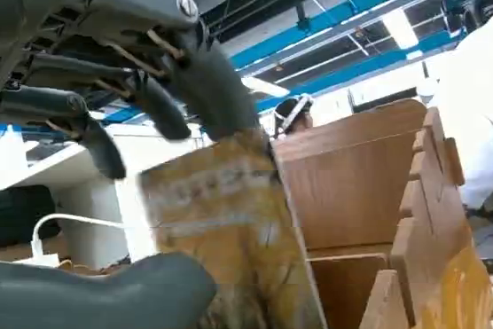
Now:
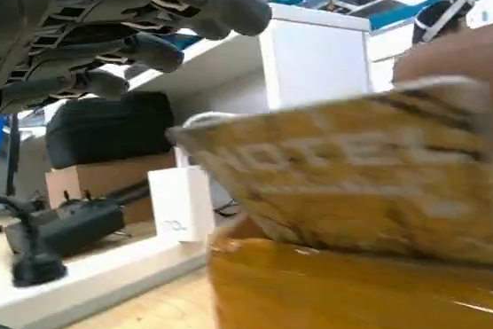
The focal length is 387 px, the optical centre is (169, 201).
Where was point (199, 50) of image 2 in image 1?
[62, 153]
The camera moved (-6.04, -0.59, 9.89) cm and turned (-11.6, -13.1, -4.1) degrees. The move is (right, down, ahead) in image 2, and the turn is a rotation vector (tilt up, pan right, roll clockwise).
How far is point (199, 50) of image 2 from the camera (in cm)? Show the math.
In image 1: (62, 153)
Lens distortion: small
Corrected for the turn = (62, 153) rotated by (11.6, 13.1, 4.1) degrees = (157, 69)
Disparity in x = 157 - 199 = -42 px
Pixels from centre = 157 - 169 = -12 px
Depth = (focal length * move right - pixels from centre * move ahead) / disparity = (387 * (-6.04) - (-12) * 9.89) / (-42) = (-2337.48 - (-118.68)) / (-42) = -2218.8 / (-42) = 52.8 cm
